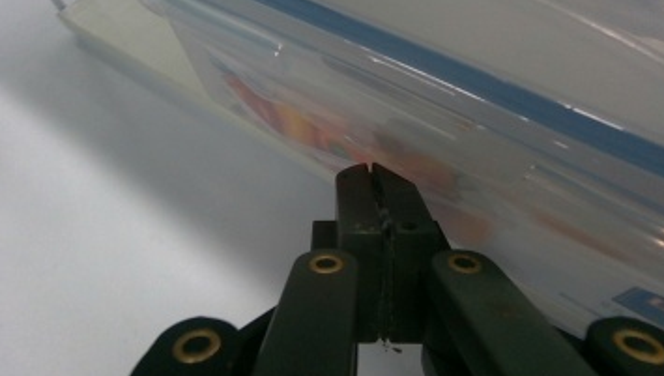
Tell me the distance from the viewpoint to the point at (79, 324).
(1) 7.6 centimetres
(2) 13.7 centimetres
2
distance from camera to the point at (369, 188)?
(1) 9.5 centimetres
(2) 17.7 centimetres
1
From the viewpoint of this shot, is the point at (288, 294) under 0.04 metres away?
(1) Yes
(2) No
2
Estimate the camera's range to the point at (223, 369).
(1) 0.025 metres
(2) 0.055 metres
2
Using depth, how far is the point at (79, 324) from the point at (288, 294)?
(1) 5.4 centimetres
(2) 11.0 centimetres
2
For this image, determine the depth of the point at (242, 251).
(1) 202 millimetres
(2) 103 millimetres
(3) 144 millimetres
3
